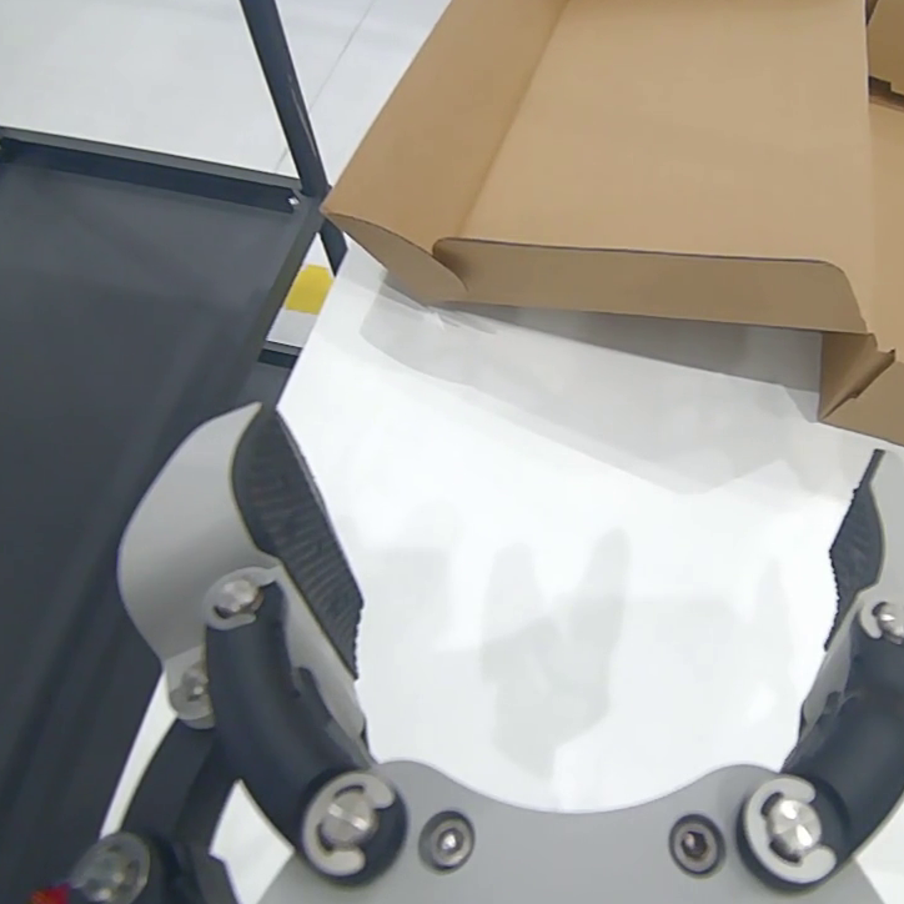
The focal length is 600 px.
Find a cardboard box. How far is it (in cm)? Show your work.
Pixel: (628, 120)
Endpoints: (401, 81), (867, 113)
Size in the image = sqrt((867 - 401)^2 + (113 - 81)^2) = 467 px
Actual size: about 24.5 cm
Distance from the camera = focal length * actual size / size in the image = 600 * 24.5 / 467 = 31.5 cm
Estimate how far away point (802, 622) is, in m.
0.26
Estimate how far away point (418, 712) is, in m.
0.24
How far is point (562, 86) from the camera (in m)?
0.37
